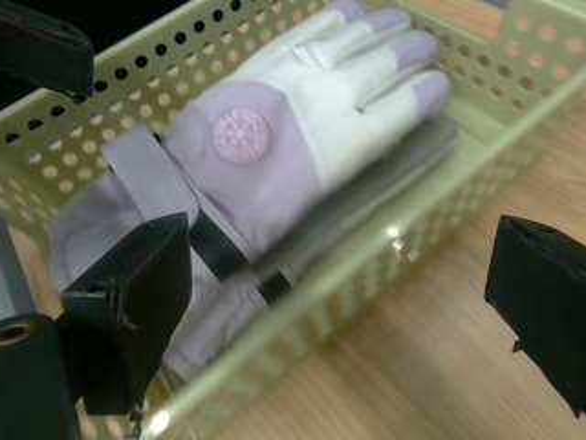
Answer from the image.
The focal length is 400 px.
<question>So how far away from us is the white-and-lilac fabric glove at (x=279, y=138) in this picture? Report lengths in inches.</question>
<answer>8.0 in</answer>
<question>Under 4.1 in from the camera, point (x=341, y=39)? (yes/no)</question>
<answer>no</answer>
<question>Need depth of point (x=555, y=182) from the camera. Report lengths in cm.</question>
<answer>23.4 cm</answer>
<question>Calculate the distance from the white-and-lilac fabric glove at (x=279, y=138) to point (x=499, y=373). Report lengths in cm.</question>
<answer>15.7 cm</answer>
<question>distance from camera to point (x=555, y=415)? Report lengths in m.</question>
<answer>0.176 m</answer>
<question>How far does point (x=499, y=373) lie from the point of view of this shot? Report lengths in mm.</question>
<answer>189 mm</answer>
